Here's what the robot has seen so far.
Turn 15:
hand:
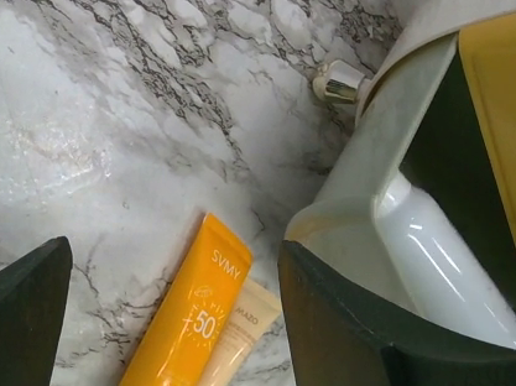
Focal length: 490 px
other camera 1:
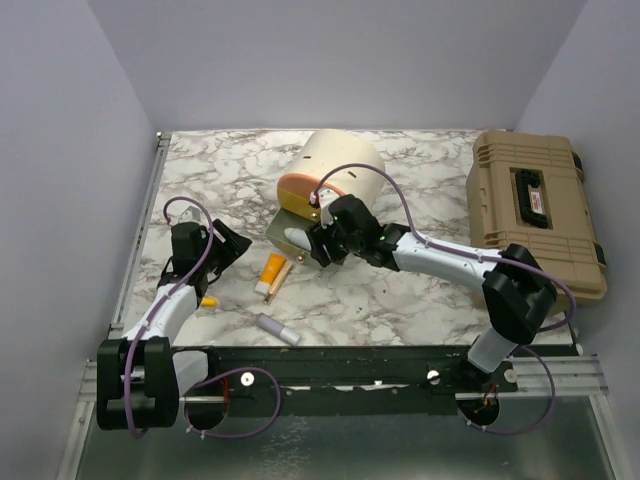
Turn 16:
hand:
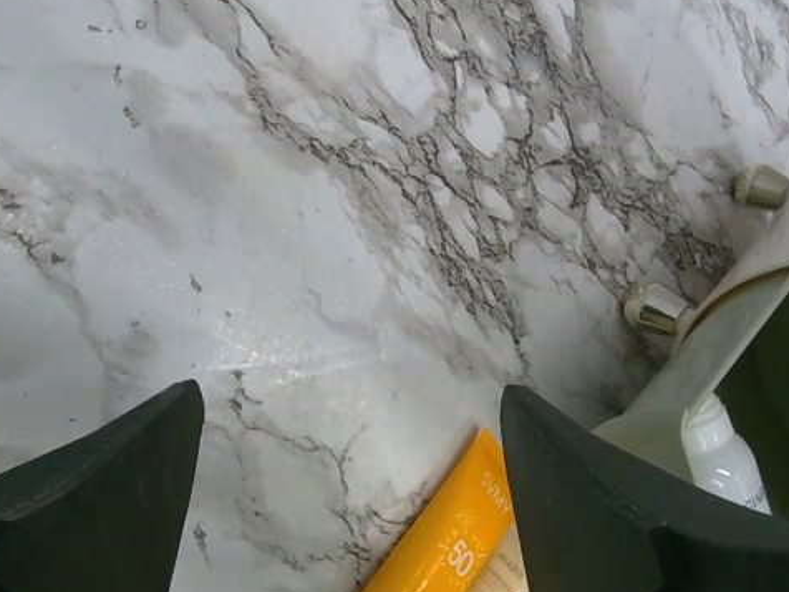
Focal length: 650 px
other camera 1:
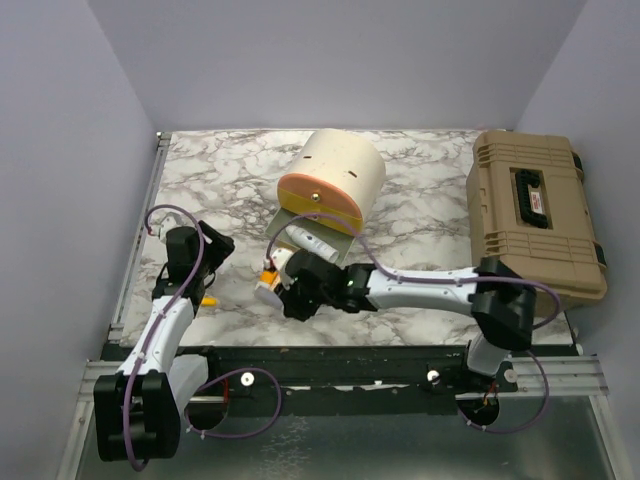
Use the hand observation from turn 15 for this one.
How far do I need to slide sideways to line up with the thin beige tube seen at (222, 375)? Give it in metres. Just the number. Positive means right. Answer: 0.020
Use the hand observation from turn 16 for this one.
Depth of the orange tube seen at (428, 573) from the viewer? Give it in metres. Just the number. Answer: 0.245
